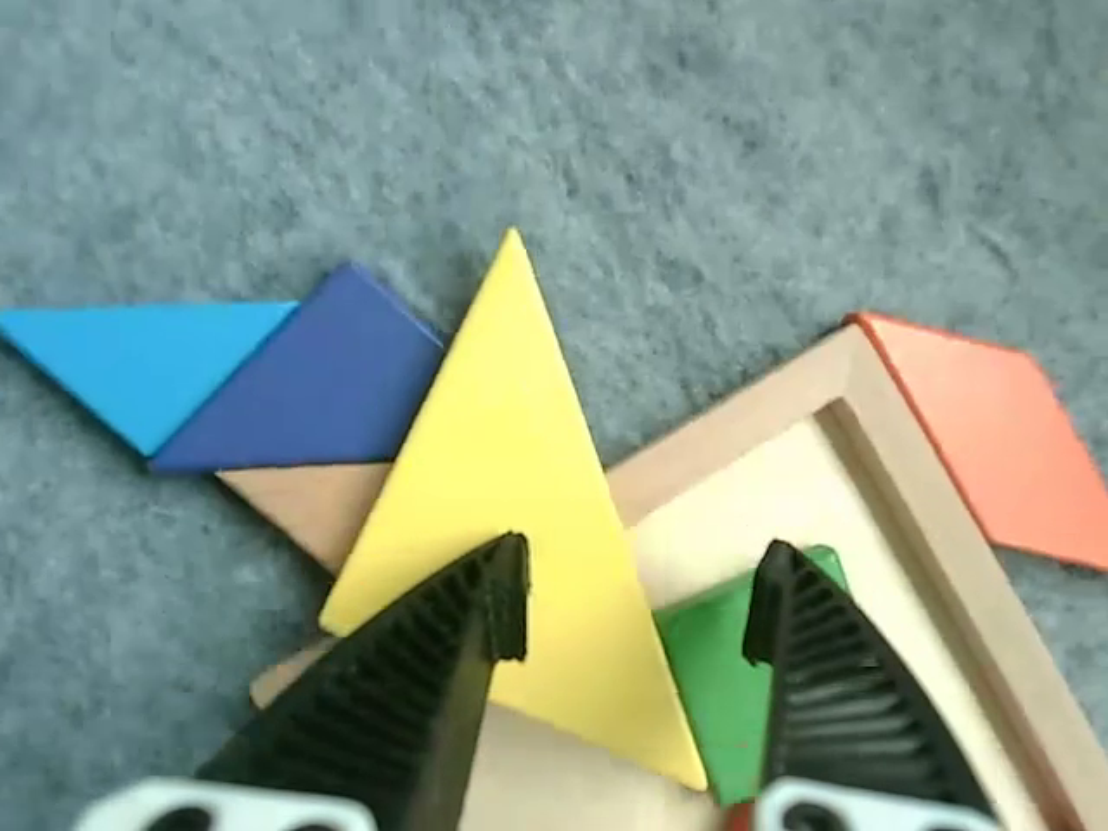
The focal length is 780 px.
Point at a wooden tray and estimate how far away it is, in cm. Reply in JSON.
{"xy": [818, 454], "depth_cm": 14.4}
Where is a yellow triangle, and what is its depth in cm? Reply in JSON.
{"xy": [497, 454], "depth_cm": 12.2}
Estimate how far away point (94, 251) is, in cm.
13.0
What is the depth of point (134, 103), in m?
0.131
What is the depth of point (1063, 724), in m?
0.143
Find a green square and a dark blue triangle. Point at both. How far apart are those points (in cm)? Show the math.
Green square: at (724, 691), depth ≈ 13.2 cm
Dark blue triangle: at (333, 390), depth ≈ 12.6 cm
Difference in the image plane ≈ 8.2 cm
Depth difference = 13.2 − 12.6 = 0.6 cm
Straight-line distance = √(difference in the image plane² + depth difference²) = √(8.2² + 0.6²) = 8.2 cm
